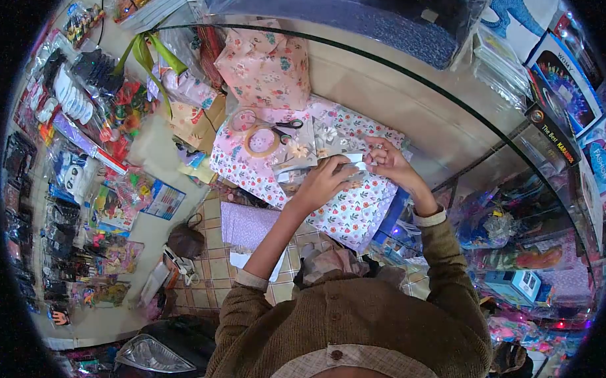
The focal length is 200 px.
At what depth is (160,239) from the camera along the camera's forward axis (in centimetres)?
125.2

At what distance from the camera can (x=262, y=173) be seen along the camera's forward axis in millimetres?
532

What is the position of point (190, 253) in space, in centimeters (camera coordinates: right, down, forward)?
(-89.1, 51.4, 137.5)

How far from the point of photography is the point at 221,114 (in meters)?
0.913

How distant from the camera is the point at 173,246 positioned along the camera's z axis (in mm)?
1333

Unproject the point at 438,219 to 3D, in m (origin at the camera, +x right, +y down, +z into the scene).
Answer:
(0.280, 0.065, 0.352)

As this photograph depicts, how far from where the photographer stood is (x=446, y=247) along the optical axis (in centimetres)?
33.4

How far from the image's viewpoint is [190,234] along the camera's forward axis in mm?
1439

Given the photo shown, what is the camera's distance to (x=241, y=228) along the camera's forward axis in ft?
4.519

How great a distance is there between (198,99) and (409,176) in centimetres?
46.4

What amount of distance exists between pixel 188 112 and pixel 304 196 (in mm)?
838

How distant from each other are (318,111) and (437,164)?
39.3cm

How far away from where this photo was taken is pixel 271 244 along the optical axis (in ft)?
1.304

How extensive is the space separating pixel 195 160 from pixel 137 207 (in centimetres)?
47.4

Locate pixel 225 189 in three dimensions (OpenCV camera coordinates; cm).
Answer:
(-55.2, 0.3, 137.7)

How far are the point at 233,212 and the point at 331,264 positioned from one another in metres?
1.087

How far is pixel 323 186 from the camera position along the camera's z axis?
0.387m

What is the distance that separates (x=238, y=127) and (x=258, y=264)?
1.306ft
